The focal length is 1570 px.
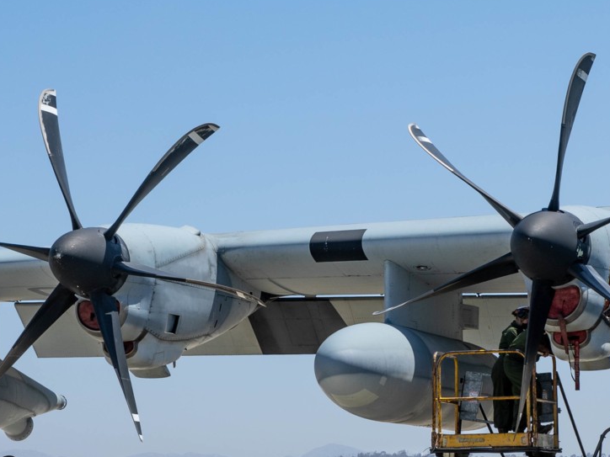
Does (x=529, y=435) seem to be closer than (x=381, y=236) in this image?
Yes

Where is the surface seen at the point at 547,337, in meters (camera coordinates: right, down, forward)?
(2.88, 1.29, 18.54)

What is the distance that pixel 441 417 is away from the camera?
18.7 m

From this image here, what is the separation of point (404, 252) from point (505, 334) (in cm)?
215

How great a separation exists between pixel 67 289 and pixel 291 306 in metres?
5.99

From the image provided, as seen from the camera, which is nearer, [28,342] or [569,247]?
[569,247]

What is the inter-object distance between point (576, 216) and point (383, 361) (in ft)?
10.2

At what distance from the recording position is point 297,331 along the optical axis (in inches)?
972

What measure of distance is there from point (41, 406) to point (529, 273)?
8.92 metres

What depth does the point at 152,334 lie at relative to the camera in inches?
790

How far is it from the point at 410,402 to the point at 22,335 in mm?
4868

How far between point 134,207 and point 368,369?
11.5 feet

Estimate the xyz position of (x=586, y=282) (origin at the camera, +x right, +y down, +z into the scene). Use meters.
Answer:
(3.04, 0.58, 16.79)

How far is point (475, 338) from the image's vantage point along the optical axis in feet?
77.8

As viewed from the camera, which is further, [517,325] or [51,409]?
[51,409]

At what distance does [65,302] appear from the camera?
1935 centimetres

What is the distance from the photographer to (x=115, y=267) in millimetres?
18701

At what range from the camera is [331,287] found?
2203 cm

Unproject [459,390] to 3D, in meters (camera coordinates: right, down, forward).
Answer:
(1.89, 1.98, 19.16)

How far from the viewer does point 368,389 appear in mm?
18675

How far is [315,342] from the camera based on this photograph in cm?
2511
